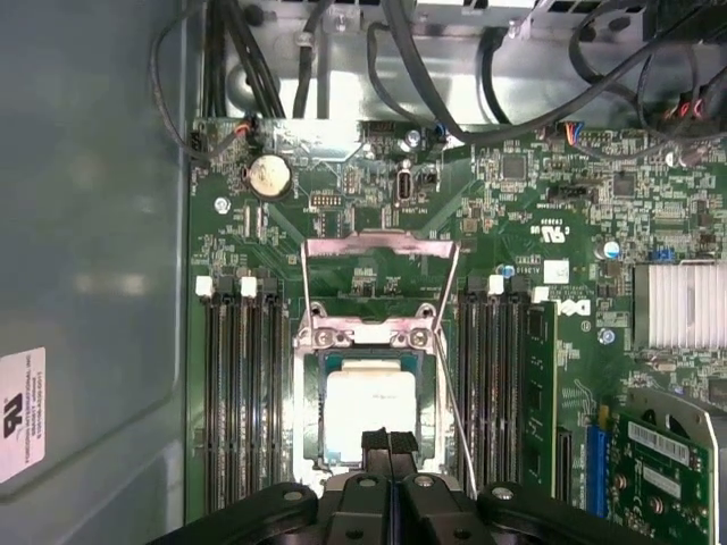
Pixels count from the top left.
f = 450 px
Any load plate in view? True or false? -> true
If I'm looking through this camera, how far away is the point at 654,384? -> approx. 23.2 centimeters
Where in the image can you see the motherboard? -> 523,204
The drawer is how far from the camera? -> not in view
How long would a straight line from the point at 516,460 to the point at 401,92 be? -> approx. 20.2 centimeters
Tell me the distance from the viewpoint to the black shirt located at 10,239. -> no black shirt in view
